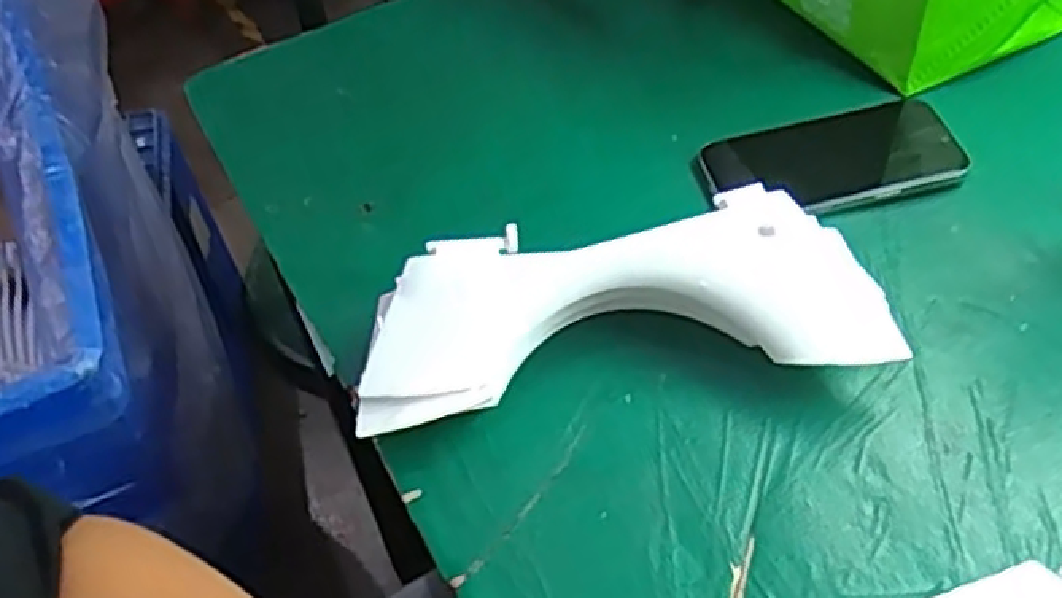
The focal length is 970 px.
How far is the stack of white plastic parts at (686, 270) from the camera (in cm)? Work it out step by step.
Endpoints: (365, 361), (882, 287)
True size ≈ 26.2 cm
Apparent size = √((882 − 365)² + (361 − 287)²) = 522 px
Distance = focal length × true size / apparent size = 970 × 26.2 / 522 = 48.7 cm
